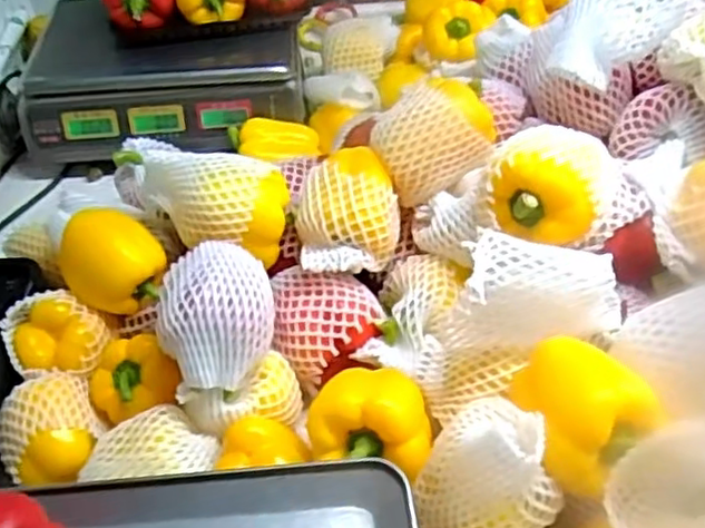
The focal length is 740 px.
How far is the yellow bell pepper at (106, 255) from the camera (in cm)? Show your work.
Opposite edges: (56, 261), (167, 261)
Physical size ≈ 9.4 cm
Size in pixels = 167 - 56 = 111 px
Distance from the camera = focal length · physical size / size in pixels = 740 · 9.4 / 111 = 62.7 cm
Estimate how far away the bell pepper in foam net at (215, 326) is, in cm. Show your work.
Opposite edges: (220, 240), (221, 391)
Physical size ≈ 11.6 cm
Size in pixels = √((221 - 220)² + (391 - 240)²) = 151 px
Distance from the camera = focal length · physical size / size in pixels = 740 · 11.6 / 151 = 56.8 cm
